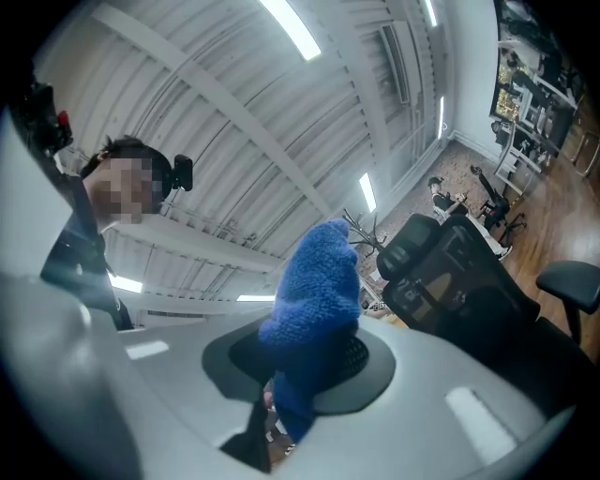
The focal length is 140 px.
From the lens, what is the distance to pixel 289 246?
3020 mm

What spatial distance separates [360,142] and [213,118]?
7.209 feet

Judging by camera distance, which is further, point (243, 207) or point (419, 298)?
point (243, 207)

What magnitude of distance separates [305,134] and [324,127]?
31.5 centimetres

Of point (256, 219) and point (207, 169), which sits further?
point (256, 219)

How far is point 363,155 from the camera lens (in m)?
2.28

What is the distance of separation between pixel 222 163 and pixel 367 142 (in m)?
2.36

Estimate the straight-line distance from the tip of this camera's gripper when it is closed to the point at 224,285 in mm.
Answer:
3290

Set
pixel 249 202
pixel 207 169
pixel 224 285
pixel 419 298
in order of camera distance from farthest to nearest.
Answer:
pixel 224 285
pixel 249 202
pixel 207 169
pixel 419 298

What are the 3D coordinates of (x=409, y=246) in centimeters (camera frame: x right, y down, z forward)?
(47.7, 3.2, 54.8)

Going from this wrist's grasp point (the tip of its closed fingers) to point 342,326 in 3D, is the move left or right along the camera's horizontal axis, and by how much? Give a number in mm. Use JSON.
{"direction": "right", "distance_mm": 29}

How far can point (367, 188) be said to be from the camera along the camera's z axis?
6.719 ft

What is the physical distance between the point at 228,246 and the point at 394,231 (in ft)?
11.11

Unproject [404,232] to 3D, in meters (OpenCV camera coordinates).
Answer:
(0.476, -0.028, 0.579)

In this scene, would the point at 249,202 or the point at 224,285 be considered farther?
the point at 224,285

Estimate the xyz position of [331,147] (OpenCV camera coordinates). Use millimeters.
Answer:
(438, -1378, 1908)

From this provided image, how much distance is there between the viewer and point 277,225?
2452 mm

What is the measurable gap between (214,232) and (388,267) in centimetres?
215.4

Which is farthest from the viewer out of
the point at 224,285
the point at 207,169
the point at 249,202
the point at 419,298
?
the point at 224,285

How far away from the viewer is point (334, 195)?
2643 millimetres

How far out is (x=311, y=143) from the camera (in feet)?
5.70

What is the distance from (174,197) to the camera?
4.267 feet

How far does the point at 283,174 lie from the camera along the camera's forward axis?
1.87m

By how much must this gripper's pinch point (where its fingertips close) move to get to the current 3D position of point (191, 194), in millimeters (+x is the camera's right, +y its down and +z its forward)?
(-1314, -584, 1301)

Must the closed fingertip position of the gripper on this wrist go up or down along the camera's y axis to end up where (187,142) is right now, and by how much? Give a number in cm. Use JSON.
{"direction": "up", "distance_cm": 102.8}

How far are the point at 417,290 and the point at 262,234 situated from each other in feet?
7.54

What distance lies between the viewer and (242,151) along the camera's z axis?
4.637ft
